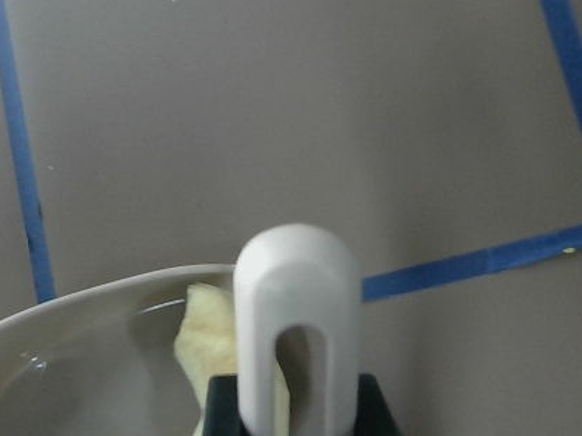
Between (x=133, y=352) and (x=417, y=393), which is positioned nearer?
(x=417, y=393)

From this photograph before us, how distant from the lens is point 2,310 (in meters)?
0.305

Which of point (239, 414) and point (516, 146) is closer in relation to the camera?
point (239, 414)

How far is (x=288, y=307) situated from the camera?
0.131m

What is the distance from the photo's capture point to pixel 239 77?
0.947ft

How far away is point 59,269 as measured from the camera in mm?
301

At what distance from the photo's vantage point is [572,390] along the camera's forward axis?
25.5cm

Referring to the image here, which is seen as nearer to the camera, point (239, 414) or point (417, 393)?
point (239, 414)

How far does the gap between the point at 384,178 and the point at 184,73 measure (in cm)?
10.3

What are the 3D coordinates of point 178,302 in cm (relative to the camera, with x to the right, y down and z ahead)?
(-5.0, 3.7, 28.8)

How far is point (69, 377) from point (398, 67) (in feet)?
0.662

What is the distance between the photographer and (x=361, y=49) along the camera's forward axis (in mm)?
278

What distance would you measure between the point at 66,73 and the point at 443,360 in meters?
0.215

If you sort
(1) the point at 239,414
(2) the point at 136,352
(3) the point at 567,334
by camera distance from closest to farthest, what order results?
1. (1) the point at 239,414
2. (3) the point at 567,334
3. (2) the point at 136,352

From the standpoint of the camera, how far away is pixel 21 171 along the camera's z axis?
1.010 ft

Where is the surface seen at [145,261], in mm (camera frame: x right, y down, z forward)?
(-66, 20, 292)

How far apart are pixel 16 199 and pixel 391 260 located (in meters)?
0.180

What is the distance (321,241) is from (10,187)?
0.225 meters

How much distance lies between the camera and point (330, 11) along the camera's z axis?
0.926ft

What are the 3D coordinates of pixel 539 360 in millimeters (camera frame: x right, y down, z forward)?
(94, 54, 257)

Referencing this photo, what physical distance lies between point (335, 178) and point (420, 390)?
0.299 feet

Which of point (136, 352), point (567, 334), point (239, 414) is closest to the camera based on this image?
point (239, 414)

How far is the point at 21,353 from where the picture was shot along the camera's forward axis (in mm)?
302
